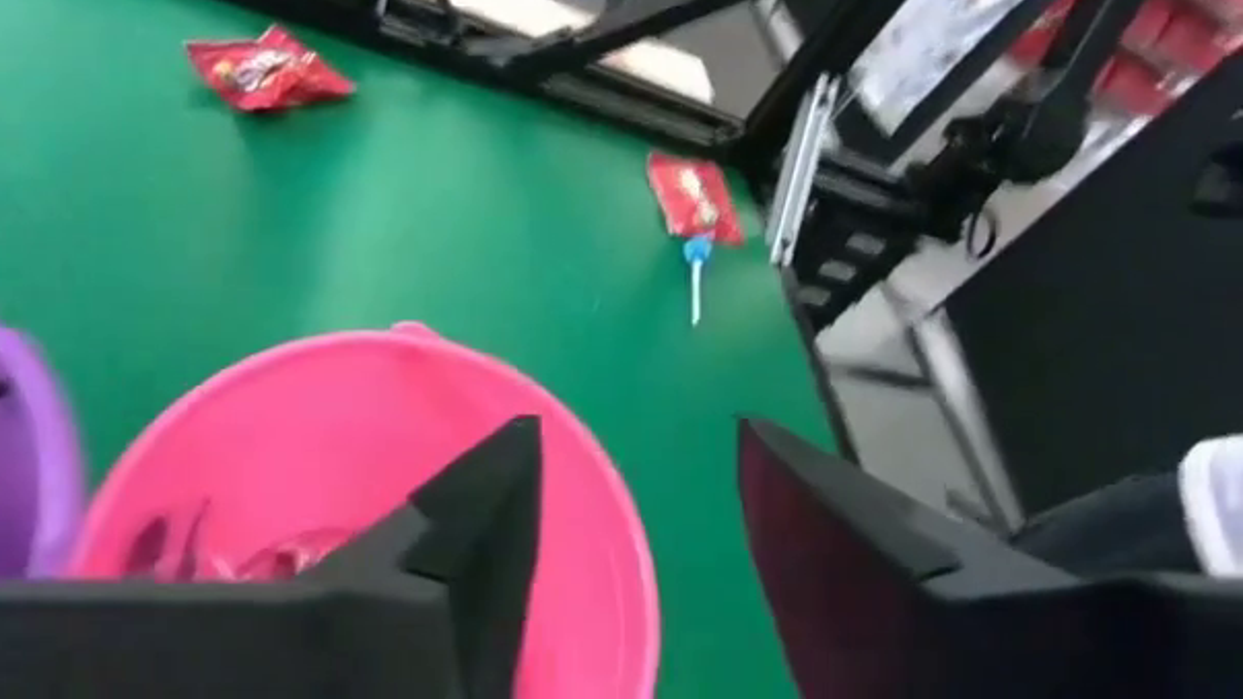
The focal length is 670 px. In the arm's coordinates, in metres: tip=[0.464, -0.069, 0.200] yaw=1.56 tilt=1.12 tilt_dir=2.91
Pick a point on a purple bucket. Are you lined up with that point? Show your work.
Purple bucket: at (3, 473)
Where the gripper would land if it went straight down: below the image
Offset right in the image ~ -0.131 m
Offset up in the image ~ 0.035 m
Image right, in the arm's axes = (cos(yaw), sin(yaw)) = (cos(1.56), sin(1.56)) = (0.011, 1.000)
Image up, in the arm's axes = (-sin(yaw), cos(yaw)) = (-1.000, 0.011)
Move = offset right * image right + offset up * image up = -0.131 * (0.011, 1.000) + 0.035 * (-1.000, 0.011) = (-0.036, -0.131) m
Goal = tip + move = (0.464, -0.069) + (-0.036, -0.131) = (0.428, -0.200) m
Distance to move = sqrt((-0.036)**2 + (-0.131)**2) = 0.136 m
Lined up (within 0.02 m)? 0.136 >= 0.02, so no
